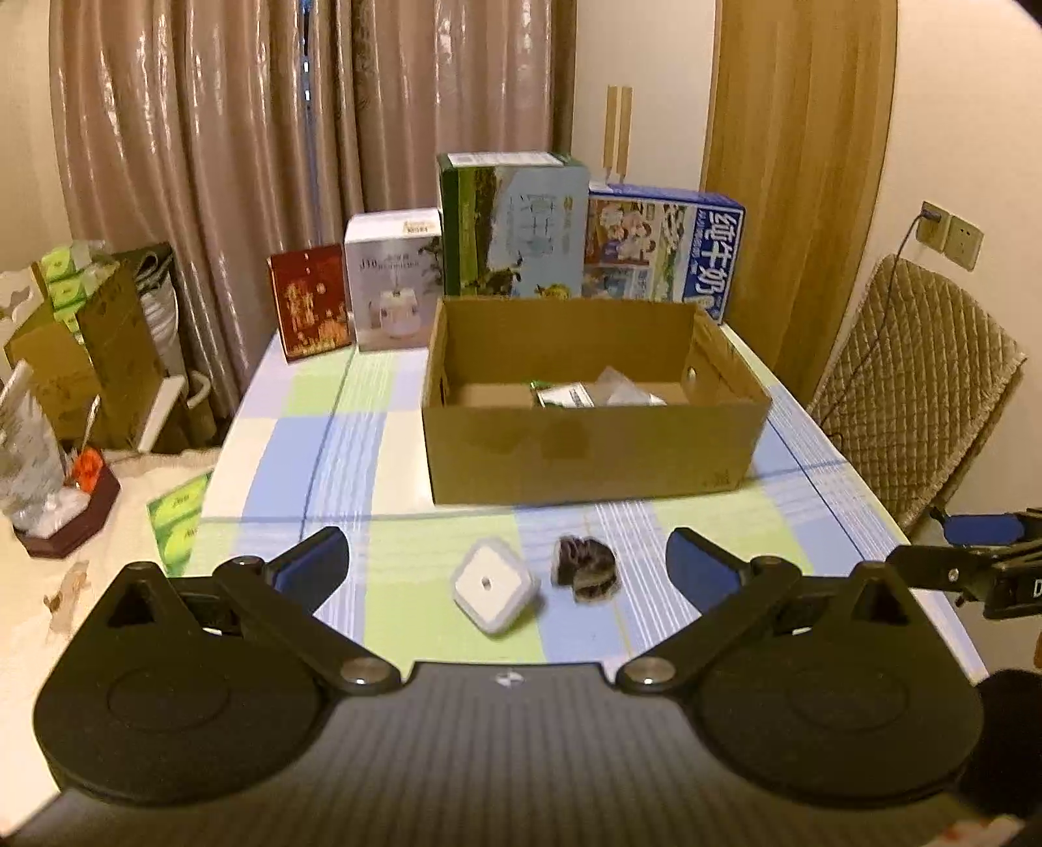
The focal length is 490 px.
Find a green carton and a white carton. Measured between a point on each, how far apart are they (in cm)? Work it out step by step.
Green carton: pixel (512, 226), depth: about 62.8 cm
White carton: pixel (391, 281), depth: about 64.4 cm
Gap in the image plane: about 18.2 cm
Depth gap = 64.4 - 62.8 = 1.6 cm
Straight-line distance = sqrt(gap in the image plane^2 + depth gap^2) = sqrt(18.2^2 + 1.6^2) = 18.3 cm
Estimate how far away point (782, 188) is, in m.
0.762
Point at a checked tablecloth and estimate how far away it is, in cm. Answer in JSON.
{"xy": [364, 416], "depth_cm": 59.5}
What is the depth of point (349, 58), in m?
1.097
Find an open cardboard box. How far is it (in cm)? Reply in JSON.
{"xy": [587, 449], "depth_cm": 44.2}
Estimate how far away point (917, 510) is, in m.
0.707
